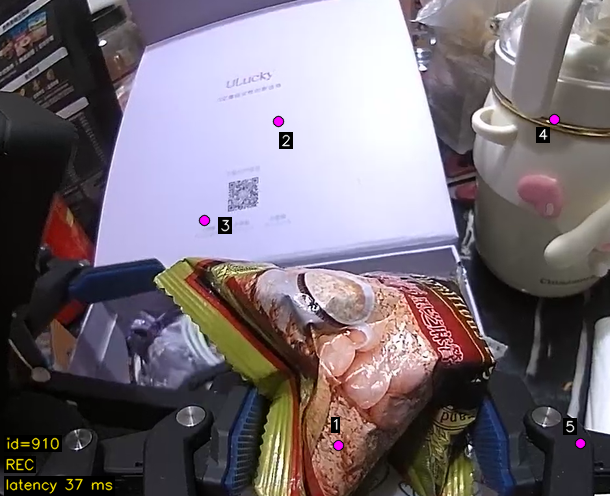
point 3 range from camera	9 inches
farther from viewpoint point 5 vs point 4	point 4
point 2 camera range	9 inches
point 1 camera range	3 inches
